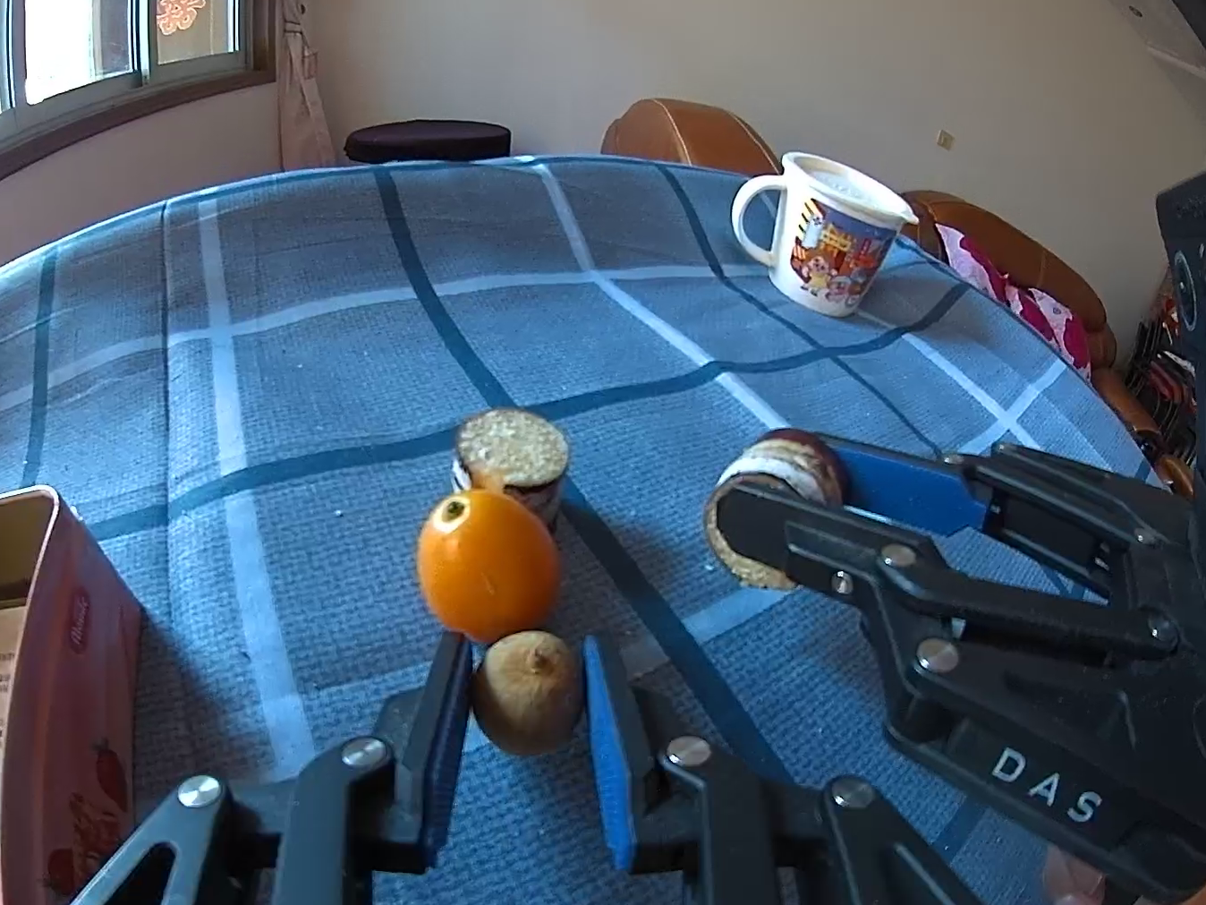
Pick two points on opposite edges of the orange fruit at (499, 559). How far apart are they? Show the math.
Actual size ≈ 3.4 cm
Endpoints: (420, 584), (554, 542)
Apparent size = √((554 - 420)² + (584 - 542)²) = 140 px
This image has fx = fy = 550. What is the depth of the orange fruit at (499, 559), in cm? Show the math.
Distance = focal length × actual size / apparent size = 550 × 3.4 / 140 = 13.4 cm
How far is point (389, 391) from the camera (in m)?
0.211
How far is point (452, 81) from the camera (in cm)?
172.1
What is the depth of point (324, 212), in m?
0.252
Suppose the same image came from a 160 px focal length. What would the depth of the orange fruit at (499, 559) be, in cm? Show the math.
Distance = focal length × actual size / apparent size = 160 × 3.4 / 140 = 3.9 cm
